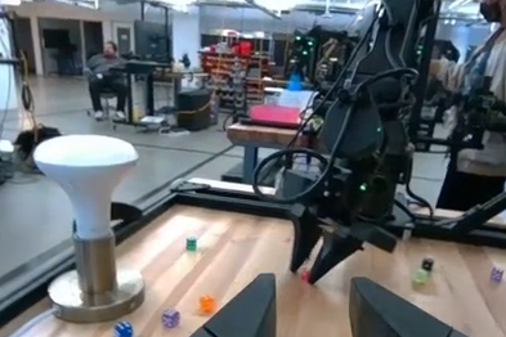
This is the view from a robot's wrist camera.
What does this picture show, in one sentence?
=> A robot arm reaches down to a wooden tabletop scattered with small colourful dice, with a bulb on a metal base to the left and a workshop behind.
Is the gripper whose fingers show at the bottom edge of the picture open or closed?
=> The gripper is open, with a gap between its fingers.
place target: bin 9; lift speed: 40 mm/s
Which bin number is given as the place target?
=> Bin 9
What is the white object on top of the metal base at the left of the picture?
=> A light bulb
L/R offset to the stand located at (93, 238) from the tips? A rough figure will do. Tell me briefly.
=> Just about 8 in to the left.
